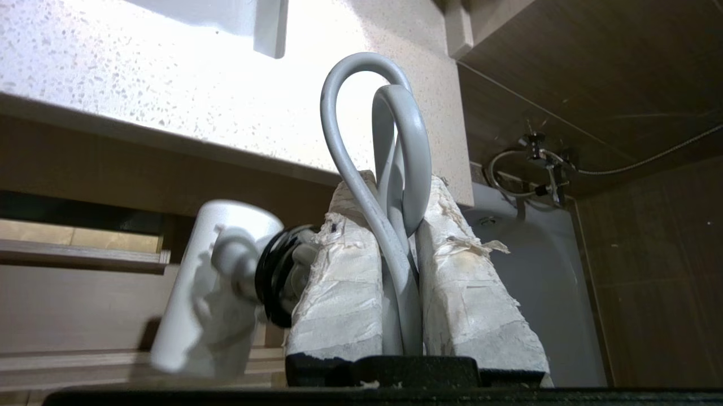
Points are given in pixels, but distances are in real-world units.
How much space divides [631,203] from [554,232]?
0.777 ft

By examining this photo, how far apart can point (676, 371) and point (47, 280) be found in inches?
55.86

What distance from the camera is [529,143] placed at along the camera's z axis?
2.654 feet

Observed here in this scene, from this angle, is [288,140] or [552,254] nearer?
[288,140]

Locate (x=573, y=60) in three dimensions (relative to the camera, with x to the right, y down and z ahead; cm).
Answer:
(35.1, -23.5, 59.6)

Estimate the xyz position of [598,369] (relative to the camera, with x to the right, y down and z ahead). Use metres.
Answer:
(0.665, 0.474, 1.002)

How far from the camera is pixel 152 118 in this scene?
12.57 inches

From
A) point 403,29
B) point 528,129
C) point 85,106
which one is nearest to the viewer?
point 85,106

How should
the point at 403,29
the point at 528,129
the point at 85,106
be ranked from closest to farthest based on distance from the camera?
1. the point at 85,106
2. the point at 403,29
3. the point at 528,129

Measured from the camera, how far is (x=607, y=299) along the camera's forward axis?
3.456 ft

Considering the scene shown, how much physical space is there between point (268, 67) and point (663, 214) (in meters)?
1.093

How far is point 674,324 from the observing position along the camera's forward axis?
3.039 ft

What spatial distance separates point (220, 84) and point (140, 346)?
1.877ft

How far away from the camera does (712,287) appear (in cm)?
87.5

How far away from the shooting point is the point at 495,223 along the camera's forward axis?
940 mm

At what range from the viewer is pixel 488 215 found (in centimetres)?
90.8

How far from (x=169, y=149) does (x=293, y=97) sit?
0.465 ft

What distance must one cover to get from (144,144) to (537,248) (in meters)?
0.977

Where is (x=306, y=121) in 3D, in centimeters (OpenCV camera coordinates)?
(-6.3, -9.1, 40.9)

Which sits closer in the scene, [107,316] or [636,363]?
[107,316]

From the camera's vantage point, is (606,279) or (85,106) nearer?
(85,106)

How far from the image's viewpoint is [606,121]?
2.466 feet

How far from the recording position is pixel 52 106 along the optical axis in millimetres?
283
